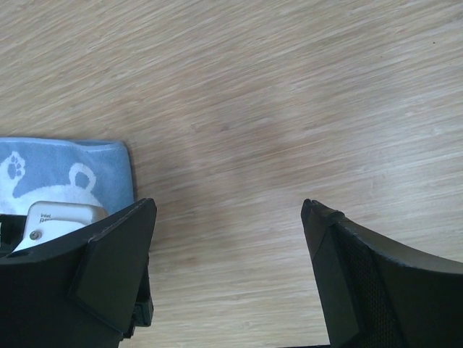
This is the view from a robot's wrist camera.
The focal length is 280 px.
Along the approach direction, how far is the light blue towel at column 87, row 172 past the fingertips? About 12.7 centimeters.
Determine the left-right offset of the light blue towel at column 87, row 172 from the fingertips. 16.4 centimeters to the left.
